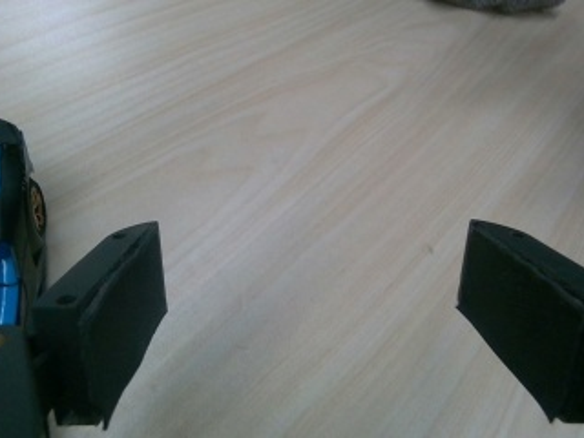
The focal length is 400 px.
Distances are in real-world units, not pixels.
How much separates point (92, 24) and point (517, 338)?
246 millimetres

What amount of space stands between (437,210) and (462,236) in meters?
0.02

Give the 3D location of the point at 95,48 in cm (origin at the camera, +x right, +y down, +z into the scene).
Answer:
(-10.6, -9.2, 20.8)

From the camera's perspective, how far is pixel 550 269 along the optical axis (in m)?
0.07

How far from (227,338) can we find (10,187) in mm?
94

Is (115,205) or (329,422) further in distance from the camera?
(115,205)

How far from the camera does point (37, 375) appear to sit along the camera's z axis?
59 mm

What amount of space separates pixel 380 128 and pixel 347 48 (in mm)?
68

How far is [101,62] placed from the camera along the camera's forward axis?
0.20 metres

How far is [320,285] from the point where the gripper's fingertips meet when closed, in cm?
6.3

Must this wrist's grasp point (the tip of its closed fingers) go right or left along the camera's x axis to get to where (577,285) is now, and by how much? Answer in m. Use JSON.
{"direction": "right", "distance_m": 0.040}

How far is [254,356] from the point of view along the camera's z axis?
0.15 metres

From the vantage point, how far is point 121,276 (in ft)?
0.24

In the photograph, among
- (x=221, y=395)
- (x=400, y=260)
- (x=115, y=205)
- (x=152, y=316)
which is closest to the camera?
(x=152, y=316)

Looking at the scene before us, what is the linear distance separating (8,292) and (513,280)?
0.449ft

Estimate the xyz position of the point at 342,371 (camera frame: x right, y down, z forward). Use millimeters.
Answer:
(20, 60, 157)

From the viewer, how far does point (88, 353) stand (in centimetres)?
6.4

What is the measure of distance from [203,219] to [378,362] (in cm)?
9.5

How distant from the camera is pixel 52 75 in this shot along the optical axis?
192mm

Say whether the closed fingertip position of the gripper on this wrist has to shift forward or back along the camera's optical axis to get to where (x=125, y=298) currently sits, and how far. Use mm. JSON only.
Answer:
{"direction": "back", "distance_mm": 38}

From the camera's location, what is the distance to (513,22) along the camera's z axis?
325mm

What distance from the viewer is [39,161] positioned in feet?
0.55

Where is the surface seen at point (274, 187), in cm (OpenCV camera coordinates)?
(-0.9, -1.5, 19.1)

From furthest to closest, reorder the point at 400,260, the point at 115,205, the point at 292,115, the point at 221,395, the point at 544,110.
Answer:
the point at 544,110 > the point at 292,115 > the point at 400,260 > the point at 115,205 > the point at 221,395

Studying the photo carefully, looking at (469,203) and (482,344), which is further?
(469,203)

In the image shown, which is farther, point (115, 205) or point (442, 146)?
point (442, 146)

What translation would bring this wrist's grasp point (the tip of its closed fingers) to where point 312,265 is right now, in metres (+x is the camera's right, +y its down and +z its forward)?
(0.005, 0.013, 0.062)
